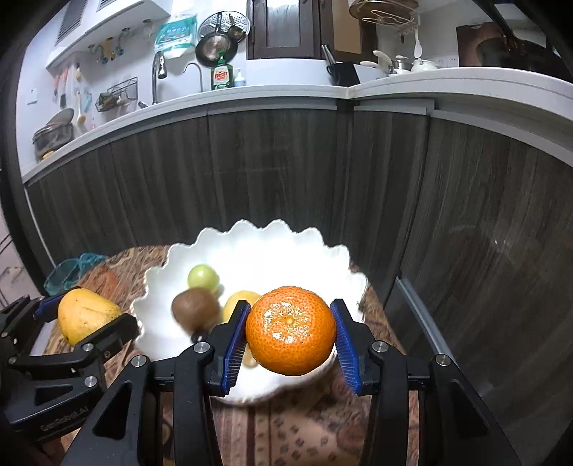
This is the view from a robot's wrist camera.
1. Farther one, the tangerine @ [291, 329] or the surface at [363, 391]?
The tangerine @ [291, 329]
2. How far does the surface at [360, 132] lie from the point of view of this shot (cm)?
53.5 centimetres
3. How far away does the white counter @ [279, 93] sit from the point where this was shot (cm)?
52.1 centimetres
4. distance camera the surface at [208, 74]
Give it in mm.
805 millimetres
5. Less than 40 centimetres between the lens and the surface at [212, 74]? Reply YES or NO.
NO
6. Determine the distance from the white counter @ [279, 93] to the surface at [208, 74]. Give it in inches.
25.3 inches
